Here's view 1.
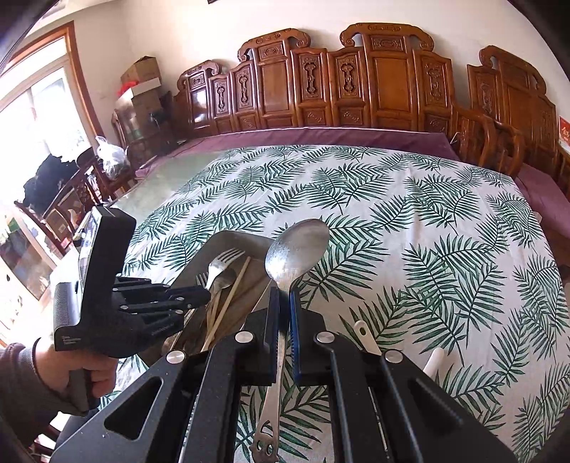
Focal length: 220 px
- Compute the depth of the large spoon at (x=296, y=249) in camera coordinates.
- About 5.3 in
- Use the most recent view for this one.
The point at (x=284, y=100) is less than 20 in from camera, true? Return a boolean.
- False
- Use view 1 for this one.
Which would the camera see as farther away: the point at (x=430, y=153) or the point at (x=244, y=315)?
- The point at (x=430, y=153)
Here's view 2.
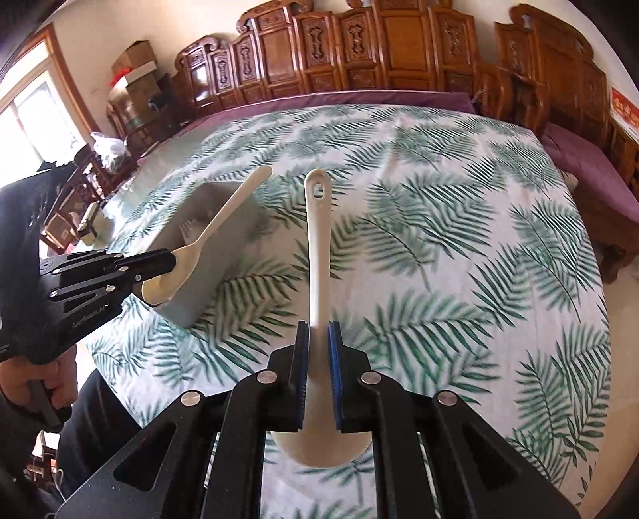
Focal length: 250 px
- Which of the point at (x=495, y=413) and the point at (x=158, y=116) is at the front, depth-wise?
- The point at (x=495, y=413)
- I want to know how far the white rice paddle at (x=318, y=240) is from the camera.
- About 5.4 in
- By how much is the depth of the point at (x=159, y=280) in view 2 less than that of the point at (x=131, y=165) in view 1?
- 48.2 in
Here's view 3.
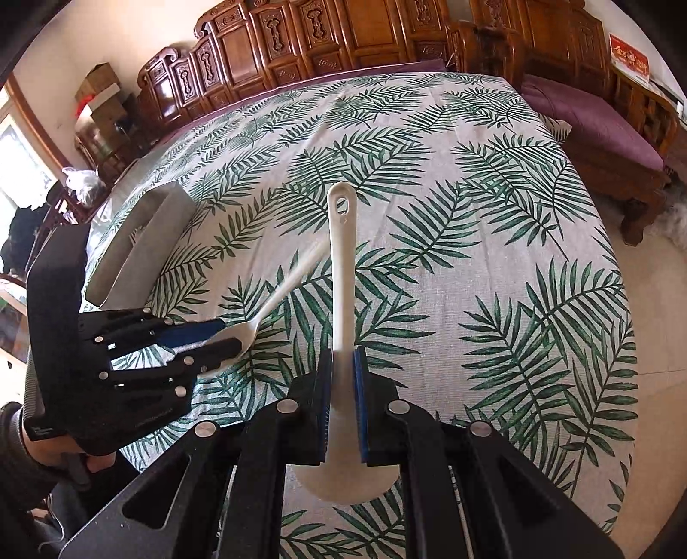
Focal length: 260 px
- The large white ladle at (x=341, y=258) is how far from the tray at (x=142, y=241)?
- About 10.9 in
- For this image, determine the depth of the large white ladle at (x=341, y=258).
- About 5.4 in
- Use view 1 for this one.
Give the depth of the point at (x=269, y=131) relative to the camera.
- About 47.4 in
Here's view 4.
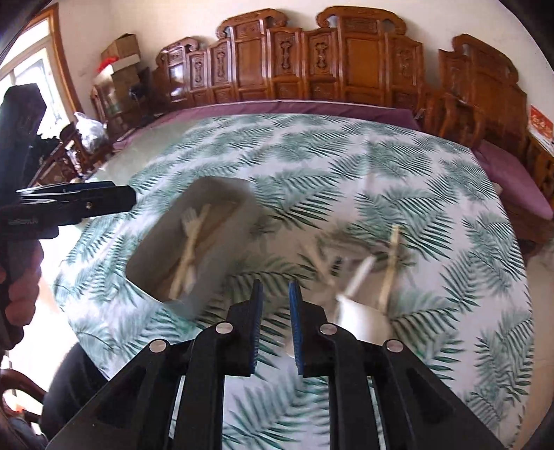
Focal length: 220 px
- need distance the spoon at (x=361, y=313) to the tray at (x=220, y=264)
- About 6.7 in
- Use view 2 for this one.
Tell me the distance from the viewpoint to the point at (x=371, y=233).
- About 11.2 in
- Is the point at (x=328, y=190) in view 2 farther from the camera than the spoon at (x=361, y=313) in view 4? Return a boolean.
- False
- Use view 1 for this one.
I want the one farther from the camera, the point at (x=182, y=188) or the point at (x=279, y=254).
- The point at (x=182, y=188)
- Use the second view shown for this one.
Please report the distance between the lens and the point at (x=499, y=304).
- About 7.8 in
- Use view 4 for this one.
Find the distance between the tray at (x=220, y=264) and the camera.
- About 9.9 in
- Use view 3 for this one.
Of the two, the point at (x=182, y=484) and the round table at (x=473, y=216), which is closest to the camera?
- The point at (x=182, y=484)
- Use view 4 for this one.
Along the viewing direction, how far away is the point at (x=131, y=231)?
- About 14.2 in
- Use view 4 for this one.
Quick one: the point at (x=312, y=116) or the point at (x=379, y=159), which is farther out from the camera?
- The point at (x=312, y=116)
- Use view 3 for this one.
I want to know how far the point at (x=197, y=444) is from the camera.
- About 2.3 in
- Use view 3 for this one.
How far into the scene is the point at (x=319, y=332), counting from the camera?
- About 7.5 in
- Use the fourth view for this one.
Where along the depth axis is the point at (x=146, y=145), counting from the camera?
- About 27.7 in
